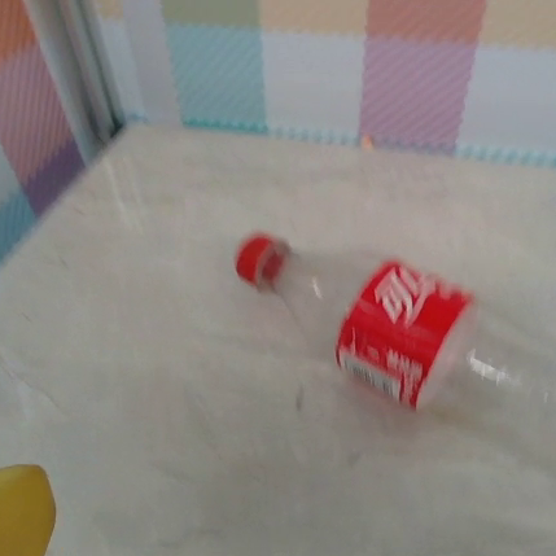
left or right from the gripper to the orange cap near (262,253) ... left
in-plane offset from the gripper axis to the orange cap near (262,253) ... left by 0.02m, down by 0.03m
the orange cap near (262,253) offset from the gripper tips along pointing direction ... 0.20m
